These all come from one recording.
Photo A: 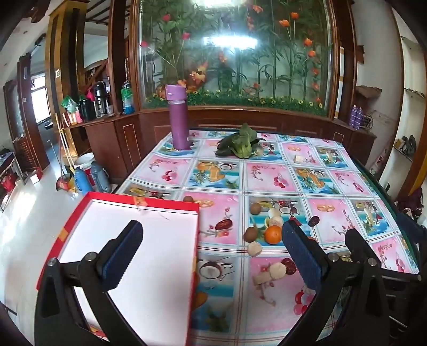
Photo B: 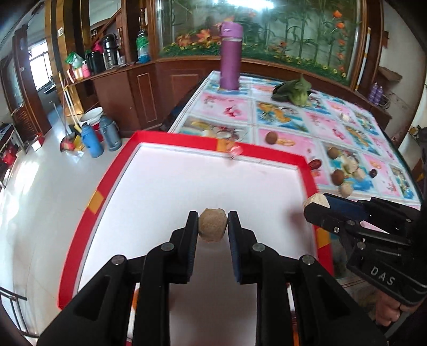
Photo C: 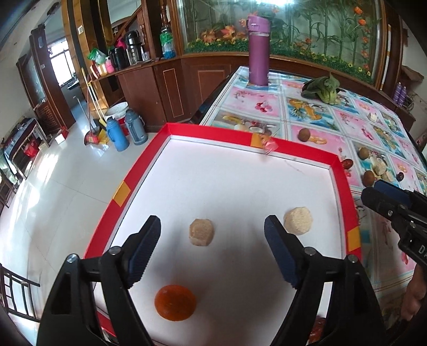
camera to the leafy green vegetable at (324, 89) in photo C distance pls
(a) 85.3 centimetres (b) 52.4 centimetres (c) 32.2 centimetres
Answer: c
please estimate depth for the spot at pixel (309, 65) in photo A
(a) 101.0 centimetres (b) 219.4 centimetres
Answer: a
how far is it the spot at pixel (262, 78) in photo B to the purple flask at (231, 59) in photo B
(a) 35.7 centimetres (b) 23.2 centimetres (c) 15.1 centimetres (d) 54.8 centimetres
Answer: b
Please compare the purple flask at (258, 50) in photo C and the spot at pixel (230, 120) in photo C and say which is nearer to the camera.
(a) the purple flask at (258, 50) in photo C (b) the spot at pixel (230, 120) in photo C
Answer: b
